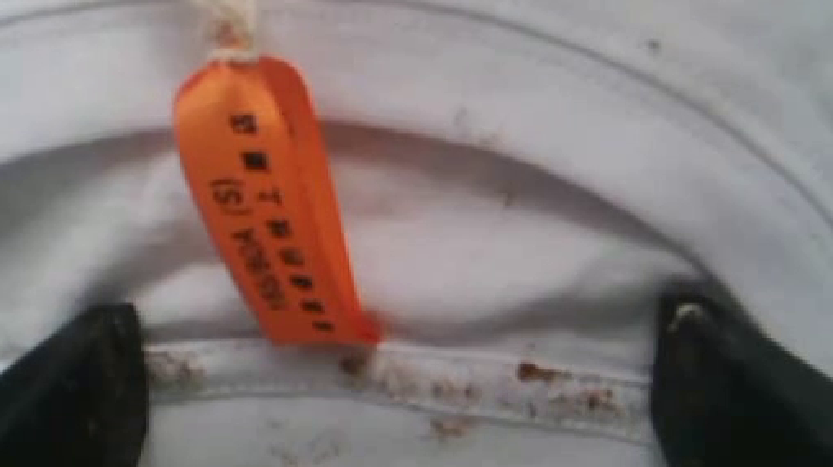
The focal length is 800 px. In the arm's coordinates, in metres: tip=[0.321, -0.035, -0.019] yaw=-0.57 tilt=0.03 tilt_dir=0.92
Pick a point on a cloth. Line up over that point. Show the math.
Cloth: at (596, 25)
Spot straight below the gripper: (397, 351)
Error right in the image ≈ 0.027 m
Error up in the image ≈ 0.049 m
Image right, in the arm's axes = (cos(yaw), sin(yaw)) = (cos(-0.57), sin(-0.57)) = (0.842, -0.540)
Image up, in the arm's axes = (-sin(yaw), cos(yaw)) = (0.540, 0.842)
Move = error right × image right + error up × image up = 0.027 × (0.842, -0.540) + 0.049 × (0.540, 0.842) = (0.049, 0.027) m
Target = tip + move = (0.321, -0.035) + (0.049, 0.027) = (0.370, -0.008) m
Length of the move = √(0.049² + 0.027²) = 0.056 m
Already lined up (within 0.02 m)? 0.056 ≥ 0.02, so no
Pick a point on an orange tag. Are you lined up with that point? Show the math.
Orange tag: at (253, 159)
Spot straight below the gripper: (397, 351)
Error right in the image ≈ -0.017 m
Error up in the image ≈ 0.036 m
Image right, in the arm's axes = (cos(yaw), sin(yaw)) = (cos(-0.57), sin(-0.57)) = (0.842, -0.540)
Image up, in the arm's axes = (-sin(yaw), cos(yaw)) = (0.540, 0.842)
Move = error right × image right + error up × image up = -0.017 × (0.842, -0.540) + 0.036 × (0.540, 0.842) = (0.005, 0.039) m
Target = tip + move = (0.321, -0.035) + (0.005, 0.039) = (0.326, 0.004) m
Length of the move = √(0.005² + 0.039²) = 0.039 m
Lined up (within 0.02 m)? 0.039 ≥ 0.02, so no
